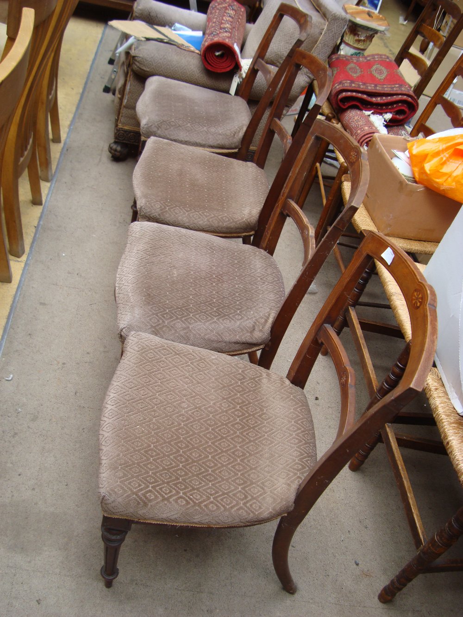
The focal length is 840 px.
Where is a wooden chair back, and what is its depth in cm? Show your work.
Position in the image: (347, 377)
Edges: (285, 587), (401, 252)
Span in pixels = √((401 - 285)² + (587 - 252)²) = 355 px
Real span ≈ 75.8 cm
Depth = focal length · real span / span in pixels = 840 · 75.8 / 355 = 179.4 cm
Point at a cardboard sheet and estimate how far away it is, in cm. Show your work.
Position in the image: (151, 33)
Edges: (108, 21), (199, 52)
Span in pixels = √((199 - 108)² + (52 - 21)²) = 96 px
Real span ≈ 37.9 cm
Depth = focal length · real span / span in pixels = 840 · 37.9 / 96 = 331.6 cm
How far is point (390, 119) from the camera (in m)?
3.205
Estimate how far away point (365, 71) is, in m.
3.284
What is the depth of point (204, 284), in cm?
220.4
